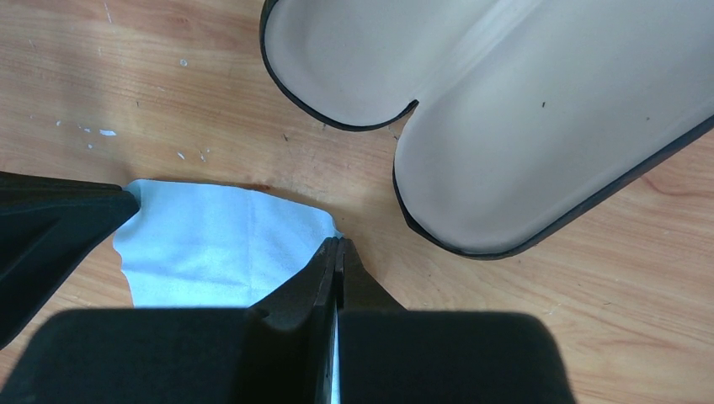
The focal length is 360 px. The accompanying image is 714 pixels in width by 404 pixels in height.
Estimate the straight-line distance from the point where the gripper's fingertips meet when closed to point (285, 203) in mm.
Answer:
32

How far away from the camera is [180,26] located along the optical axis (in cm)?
14.4

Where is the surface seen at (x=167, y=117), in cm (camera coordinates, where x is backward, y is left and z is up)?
(-15.8, 8.2, 3.6)

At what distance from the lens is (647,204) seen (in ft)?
0.43

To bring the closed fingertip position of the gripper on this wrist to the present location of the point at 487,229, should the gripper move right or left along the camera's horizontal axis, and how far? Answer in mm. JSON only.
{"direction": "right", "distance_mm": 48}

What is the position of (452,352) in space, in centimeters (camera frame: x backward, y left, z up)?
(-3.1, -0.9, -1.3)

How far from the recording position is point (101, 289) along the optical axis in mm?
200

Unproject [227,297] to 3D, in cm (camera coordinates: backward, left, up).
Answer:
(-18.3, 6.4, -5.0)

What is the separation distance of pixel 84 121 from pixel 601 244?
0.755 feet

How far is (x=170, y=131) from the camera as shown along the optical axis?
0.526 ft

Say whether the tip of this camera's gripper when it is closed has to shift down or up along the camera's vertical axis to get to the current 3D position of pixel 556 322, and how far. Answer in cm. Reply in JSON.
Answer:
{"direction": "down", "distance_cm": 3.3}

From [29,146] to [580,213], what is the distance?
0.783ft

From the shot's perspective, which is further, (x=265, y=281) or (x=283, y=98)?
(x=265, y=281)

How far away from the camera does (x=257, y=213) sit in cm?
16.4

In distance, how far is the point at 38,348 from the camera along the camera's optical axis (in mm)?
32

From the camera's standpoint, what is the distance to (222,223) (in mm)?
169

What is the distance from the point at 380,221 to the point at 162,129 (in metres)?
0.10

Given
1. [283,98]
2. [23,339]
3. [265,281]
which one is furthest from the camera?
[23,339]

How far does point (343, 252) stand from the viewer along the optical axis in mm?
123

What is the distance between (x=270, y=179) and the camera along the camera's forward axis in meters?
0.16

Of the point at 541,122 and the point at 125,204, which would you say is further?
the point at 125,204

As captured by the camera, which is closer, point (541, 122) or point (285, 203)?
point (541, 122)

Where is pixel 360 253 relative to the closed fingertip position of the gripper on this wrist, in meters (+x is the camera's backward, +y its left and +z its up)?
(-0.013, -0.009, -0.004)

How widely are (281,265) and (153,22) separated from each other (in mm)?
116

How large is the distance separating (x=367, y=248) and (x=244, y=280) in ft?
0.21

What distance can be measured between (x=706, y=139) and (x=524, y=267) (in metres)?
0.07

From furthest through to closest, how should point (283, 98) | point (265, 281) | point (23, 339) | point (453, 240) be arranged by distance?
point (23, 339) → point (265, 281) → point (283, 98) → point (453, 240)
